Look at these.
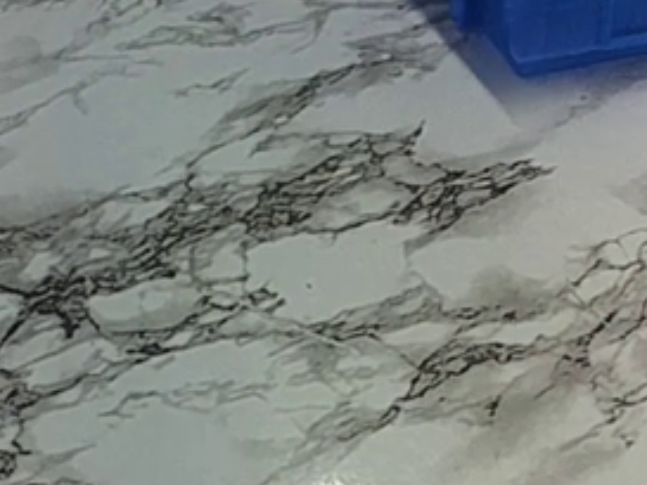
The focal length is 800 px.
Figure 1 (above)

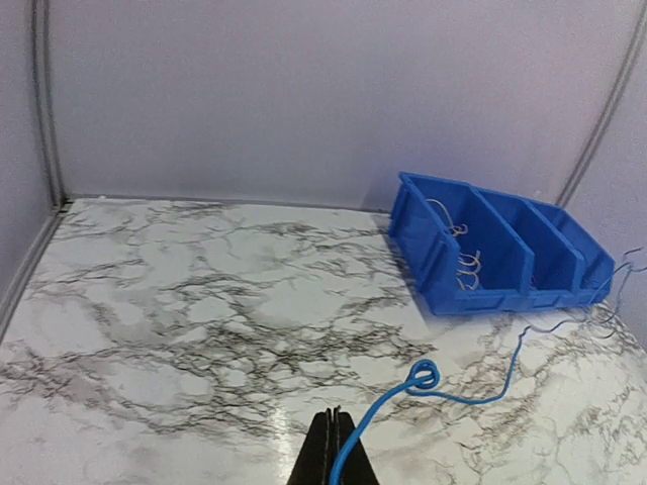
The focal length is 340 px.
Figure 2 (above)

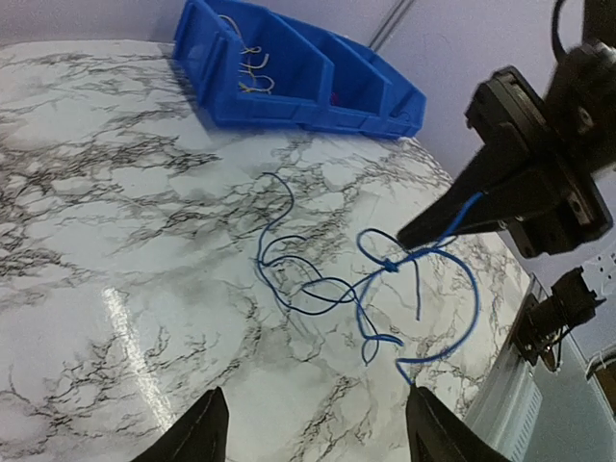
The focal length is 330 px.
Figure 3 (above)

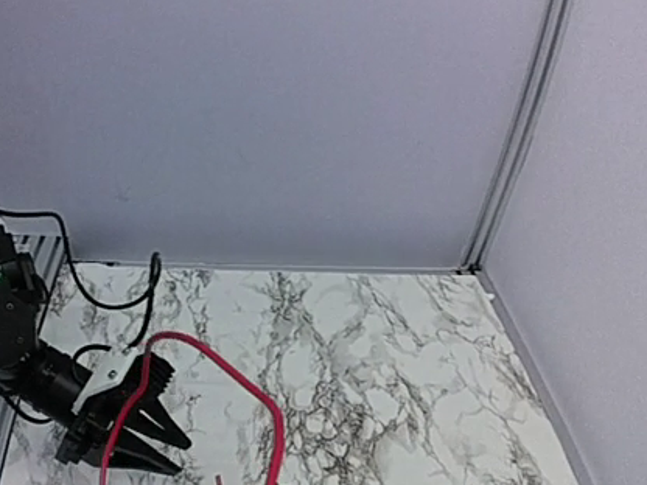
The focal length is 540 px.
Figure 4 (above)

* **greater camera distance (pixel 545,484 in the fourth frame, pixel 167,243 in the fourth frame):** Pixel 167,243 in the fourth frame
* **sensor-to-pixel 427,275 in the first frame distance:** 27.6 centimetres
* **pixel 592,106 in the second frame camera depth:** 63.3 centimetres
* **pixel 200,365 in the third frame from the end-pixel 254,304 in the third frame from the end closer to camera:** Pixel 200,365 in the third frame from the end
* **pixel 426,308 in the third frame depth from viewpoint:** 36.6 centimetres
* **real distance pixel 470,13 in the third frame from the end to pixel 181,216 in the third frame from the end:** 60.6 centimetres
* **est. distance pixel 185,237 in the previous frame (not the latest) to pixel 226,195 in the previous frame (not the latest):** 7.1 centimetres
